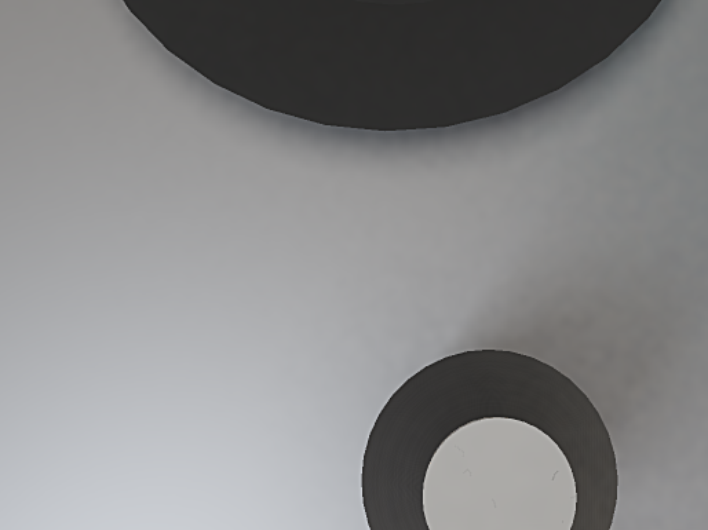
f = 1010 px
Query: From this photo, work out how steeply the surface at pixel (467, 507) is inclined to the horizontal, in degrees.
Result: 0°.
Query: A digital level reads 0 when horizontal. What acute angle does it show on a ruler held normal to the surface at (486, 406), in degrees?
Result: 29°.
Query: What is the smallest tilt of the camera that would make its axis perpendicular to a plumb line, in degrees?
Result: 80°.
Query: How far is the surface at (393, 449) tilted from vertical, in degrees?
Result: 30°.
